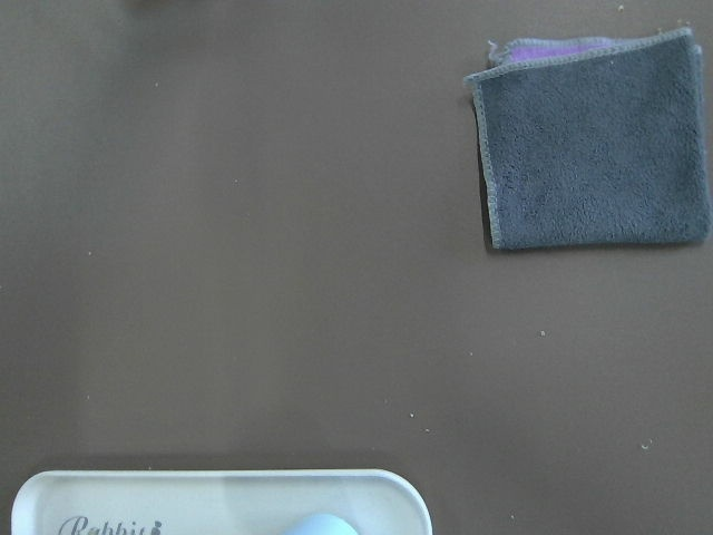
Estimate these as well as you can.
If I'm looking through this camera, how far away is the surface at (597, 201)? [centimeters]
The surface at (597, 201) sits about 30.4 cm away.

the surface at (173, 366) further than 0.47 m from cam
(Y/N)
N

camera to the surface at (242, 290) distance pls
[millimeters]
I'd say 363 mm.

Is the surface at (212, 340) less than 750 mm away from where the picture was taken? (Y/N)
Y

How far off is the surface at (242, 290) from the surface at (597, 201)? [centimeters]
~23.7 cm

